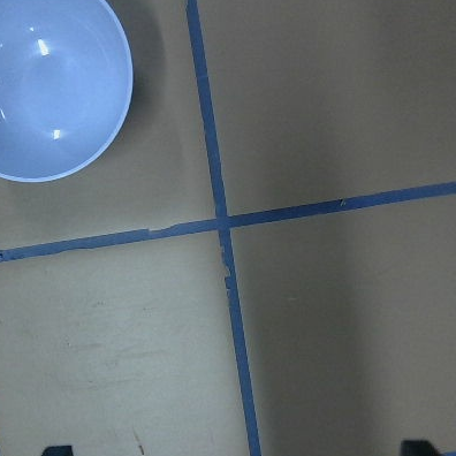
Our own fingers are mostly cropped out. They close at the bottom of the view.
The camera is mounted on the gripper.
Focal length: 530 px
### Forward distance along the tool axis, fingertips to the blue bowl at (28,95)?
~11.7 inches.

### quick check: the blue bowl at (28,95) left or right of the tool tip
Left.

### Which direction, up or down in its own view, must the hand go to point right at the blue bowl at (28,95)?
Up.

